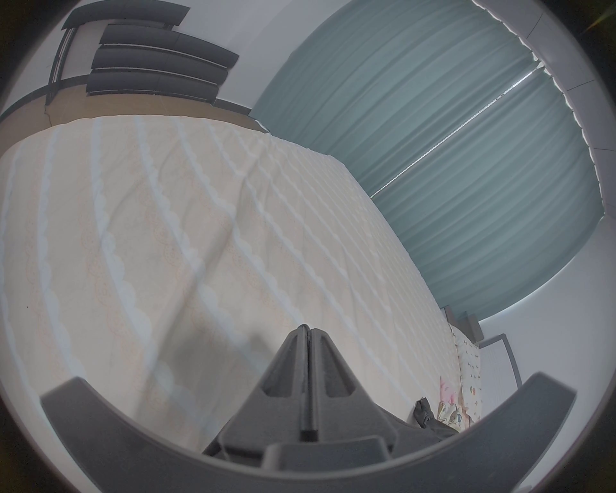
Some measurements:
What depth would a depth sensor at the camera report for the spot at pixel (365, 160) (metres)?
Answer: 1.29
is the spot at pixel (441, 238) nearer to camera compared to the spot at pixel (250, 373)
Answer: No
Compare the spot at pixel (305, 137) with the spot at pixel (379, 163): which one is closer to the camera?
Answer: spot at pixel (379, 163)
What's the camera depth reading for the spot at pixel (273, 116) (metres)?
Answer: 1.55
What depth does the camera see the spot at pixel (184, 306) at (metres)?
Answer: 0.13
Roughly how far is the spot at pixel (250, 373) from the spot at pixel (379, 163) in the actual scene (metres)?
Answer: 1.54
